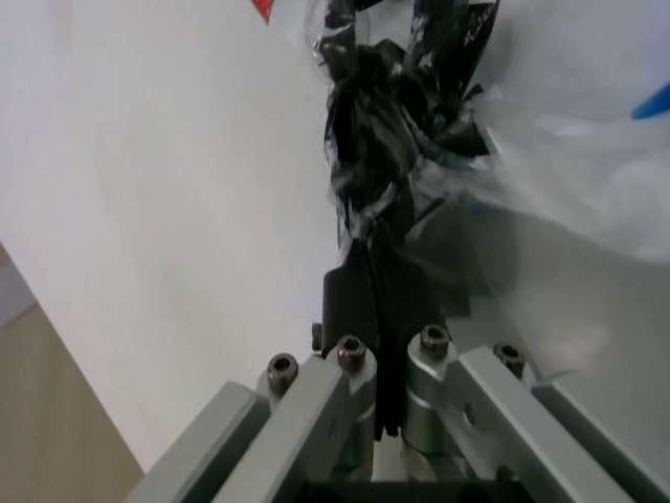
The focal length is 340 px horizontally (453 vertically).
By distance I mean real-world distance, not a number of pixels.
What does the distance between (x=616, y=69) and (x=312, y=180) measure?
15.1 cm

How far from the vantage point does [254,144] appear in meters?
0.236

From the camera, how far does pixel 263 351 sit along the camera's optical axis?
315 mm

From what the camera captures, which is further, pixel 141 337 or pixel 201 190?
pixel 141 337

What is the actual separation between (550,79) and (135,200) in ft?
1.181

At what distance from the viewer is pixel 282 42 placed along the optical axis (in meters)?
0.198

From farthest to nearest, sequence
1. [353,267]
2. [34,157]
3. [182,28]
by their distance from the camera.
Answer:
[34,157]
[182,28]
[353,267]

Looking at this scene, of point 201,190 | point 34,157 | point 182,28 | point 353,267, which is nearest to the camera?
point 353,267

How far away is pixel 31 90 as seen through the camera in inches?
15.37

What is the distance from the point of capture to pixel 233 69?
0.737ft

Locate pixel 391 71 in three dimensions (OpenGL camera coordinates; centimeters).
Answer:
(2.3, 5.1, -12.8)

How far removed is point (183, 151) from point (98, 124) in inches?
5.06

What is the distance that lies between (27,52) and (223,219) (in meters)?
0.290

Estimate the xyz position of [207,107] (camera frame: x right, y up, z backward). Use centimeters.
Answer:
(-9.0, 8.0, -24.9)

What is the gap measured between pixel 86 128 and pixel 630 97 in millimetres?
436

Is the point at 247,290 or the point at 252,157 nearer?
the point at 252,157

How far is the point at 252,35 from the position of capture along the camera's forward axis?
0.680ft

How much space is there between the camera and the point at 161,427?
54.7 cm

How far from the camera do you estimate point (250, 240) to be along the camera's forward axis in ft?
0.894

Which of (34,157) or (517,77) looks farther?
(34,157)

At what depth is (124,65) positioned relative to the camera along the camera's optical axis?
28.5cm

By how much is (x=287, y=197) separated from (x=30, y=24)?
1.077 ft

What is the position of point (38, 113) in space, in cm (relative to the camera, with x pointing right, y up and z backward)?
(-34.9, 12.4, -40.3)
